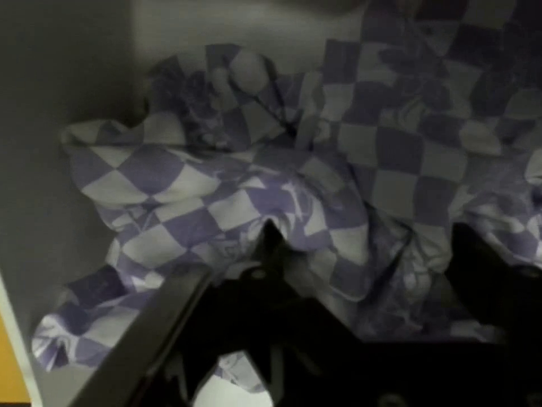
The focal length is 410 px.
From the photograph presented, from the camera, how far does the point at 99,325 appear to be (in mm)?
141

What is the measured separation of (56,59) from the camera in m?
0.13

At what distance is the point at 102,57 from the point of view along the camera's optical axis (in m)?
0.15

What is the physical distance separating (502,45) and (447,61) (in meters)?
0.02

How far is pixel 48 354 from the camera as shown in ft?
0.47

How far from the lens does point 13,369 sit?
323mm

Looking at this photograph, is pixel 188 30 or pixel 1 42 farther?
pixel 188 30

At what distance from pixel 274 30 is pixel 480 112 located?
84 millimetres

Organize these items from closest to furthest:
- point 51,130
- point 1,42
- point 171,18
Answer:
point 1,42 → point 51,130 → point 171,18

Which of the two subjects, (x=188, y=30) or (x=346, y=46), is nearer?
(x=346, y=46)

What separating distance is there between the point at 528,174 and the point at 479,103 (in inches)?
1.33

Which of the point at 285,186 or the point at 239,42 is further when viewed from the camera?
the point at 239,42

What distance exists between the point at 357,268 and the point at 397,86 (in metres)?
0.06

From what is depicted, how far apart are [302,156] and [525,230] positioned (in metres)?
0.09

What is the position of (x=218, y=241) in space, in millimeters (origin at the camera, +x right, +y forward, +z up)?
(-18, 146, -13)

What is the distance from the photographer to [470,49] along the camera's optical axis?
0.14 m

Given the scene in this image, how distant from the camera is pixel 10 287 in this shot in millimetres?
128

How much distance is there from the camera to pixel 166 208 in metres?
0.15

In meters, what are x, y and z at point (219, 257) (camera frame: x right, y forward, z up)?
(-0.018, 0.146, -0.019)

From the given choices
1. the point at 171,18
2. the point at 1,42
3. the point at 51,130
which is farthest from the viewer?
the point at 171,18

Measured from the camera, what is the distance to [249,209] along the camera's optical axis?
0.14m

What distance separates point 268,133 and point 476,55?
3.14 inches

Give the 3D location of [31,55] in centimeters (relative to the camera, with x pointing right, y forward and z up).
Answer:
(-6.8, 12.3, 4.2)
